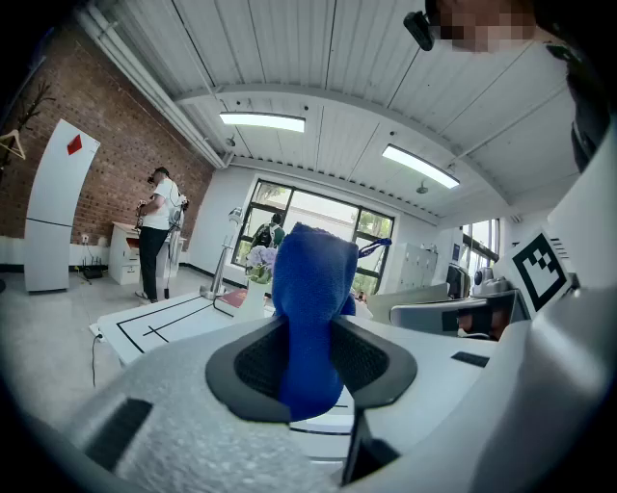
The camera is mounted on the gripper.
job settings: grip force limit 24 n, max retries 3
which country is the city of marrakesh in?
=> morocco
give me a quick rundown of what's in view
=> a gripper with dark jaws is holding a bunched piece of fabric up close to the camera, with a white table just beyond it. behind that is a bright room with a brick wall, a tall fridge-like cabinet, big windows and a person standing off to the left. there are long lights on the ceiling and a black and white square marker on the right.
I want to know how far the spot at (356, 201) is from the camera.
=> 3.32 m.
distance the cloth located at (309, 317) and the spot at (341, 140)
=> 2.64 m.
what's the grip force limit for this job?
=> the grip force limit is 24 n.
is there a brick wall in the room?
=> yes, on the left
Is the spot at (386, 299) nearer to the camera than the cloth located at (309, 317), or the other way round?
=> The cloth located at (309, 317).
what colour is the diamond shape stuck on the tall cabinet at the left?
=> red
